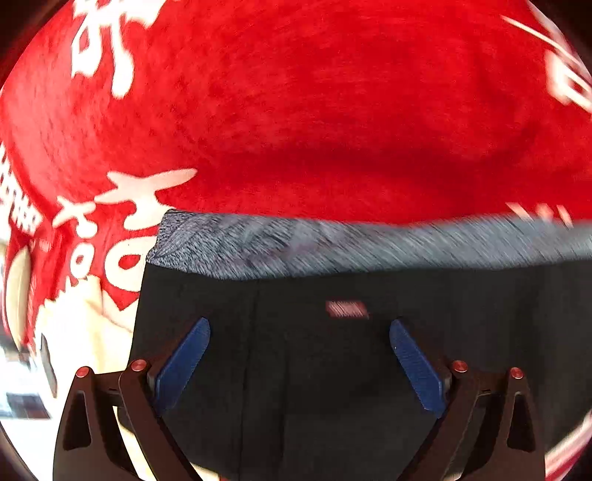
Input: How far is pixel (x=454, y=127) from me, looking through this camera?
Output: 0.114 m
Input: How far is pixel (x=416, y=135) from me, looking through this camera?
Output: 0.130 m
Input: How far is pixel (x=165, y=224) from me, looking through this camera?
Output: 0.154 m
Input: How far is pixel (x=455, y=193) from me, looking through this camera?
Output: 0.153 m
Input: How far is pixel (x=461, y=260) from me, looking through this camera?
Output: 0.122 m
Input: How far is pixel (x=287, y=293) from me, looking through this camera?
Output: 0.131 m
